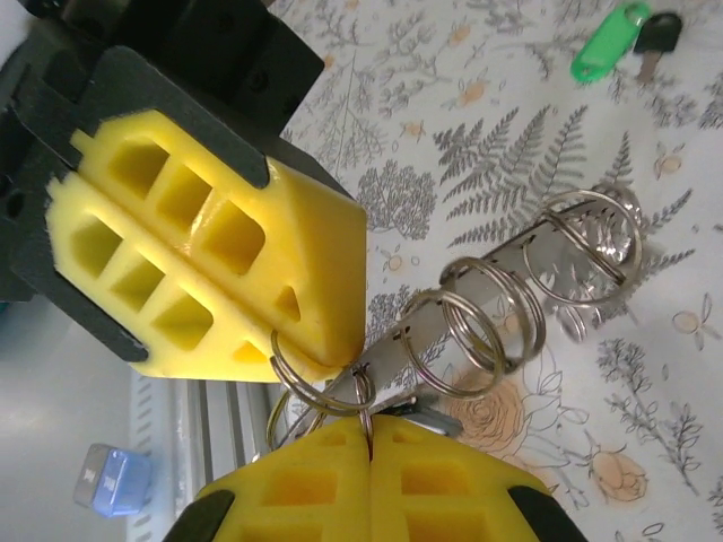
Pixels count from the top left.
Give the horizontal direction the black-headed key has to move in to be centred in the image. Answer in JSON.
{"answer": "left"}
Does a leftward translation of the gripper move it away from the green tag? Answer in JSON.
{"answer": true}
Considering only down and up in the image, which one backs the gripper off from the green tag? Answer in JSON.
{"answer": "down"}
